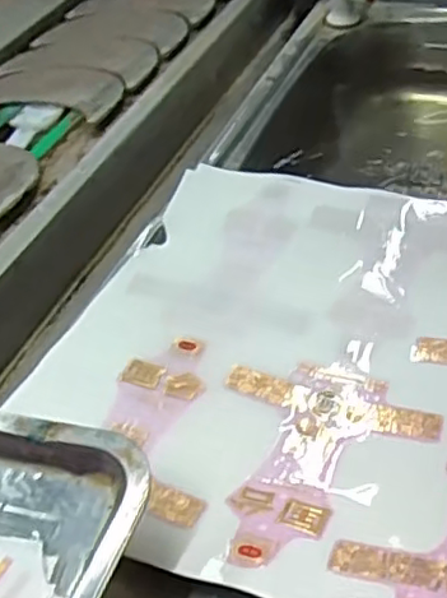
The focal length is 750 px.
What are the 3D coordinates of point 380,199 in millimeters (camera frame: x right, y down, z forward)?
(119, -75, 555)

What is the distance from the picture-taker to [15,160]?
713 millimetres

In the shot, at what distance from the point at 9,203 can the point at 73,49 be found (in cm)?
31.7

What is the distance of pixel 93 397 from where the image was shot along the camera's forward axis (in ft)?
1.59

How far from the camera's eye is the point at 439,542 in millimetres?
368

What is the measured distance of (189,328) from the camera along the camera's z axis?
0.53 meters

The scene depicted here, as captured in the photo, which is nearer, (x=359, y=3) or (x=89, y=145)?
(x=89, y=145)

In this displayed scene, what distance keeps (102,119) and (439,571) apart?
53.4 centimetres

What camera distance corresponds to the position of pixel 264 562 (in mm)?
371

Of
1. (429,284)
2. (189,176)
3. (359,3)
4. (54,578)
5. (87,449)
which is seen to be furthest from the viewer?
(359,3)

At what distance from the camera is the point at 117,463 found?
382mm

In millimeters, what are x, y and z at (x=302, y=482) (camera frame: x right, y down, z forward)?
(45, 103, 416)

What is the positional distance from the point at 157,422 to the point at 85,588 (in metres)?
0.15

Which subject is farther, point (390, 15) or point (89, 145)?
point (390, 15)

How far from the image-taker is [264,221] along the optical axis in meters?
0.58

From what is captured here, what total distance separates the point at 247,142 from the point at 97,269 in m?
0.19

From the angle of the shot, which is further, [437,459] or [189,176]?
[189,176]

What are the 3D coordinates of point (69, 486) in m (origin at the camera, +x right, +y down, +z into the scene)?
(-0.077, 0.095, 0.393)

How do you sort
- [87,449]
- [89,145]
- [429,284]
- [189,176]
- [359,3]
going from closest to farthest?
[87,449] < [429,284] < [189,176] < [89,145] < [359,3]

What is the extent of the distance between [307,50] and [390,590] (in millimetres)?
665

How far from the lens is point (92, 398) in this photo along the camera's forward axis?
1.588 ft

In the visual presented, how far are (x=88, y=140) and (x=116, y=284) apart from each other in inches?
8.20

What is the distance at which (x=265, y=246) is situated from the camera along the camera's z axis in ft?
1.84
